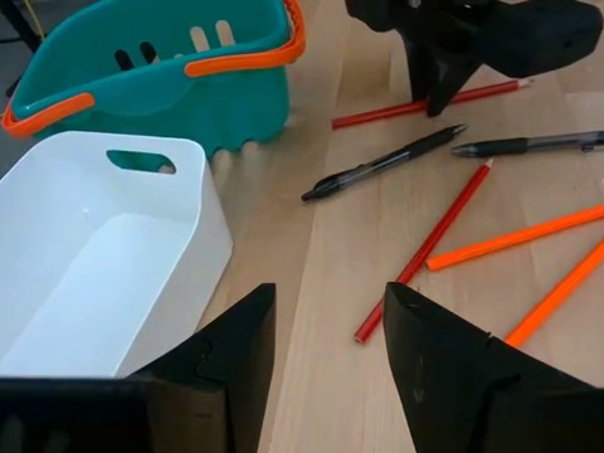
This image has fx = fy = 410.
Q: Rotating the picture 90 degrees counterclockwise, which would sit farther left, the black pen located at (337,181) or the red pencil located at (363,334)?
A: the black pen
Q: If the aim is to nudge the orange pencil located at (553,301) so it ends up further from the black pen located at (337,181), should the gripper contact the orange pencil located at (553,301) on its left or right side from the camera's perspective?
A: left
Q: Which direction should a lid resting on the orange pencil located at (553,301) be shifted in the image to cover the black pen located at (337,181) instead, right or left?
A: left
